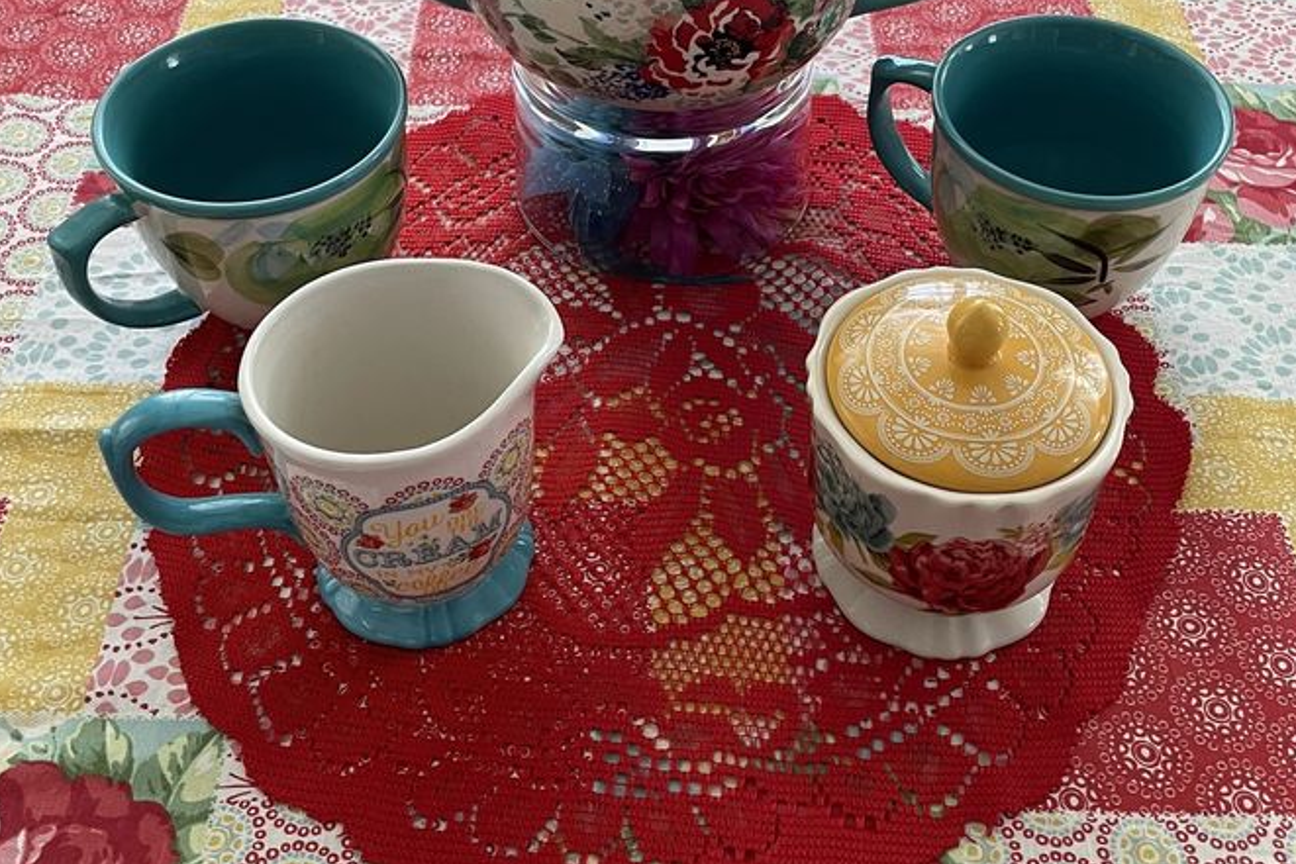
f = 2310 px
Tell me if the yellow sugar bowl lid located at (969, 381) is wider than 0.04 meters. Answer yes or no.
yes

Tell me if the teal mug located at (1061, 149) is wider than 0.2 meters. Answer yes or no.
no

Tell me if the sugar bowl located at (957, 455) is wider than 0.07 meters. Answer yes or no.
yes

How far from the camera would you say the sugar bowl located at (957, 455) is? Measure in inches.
The camera is 29.1 inches from the sugar bowl located at (957, 455).

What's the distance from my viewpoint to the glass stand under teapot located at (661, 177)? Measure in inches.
Roughly 36.2 inches from the viewpoint.

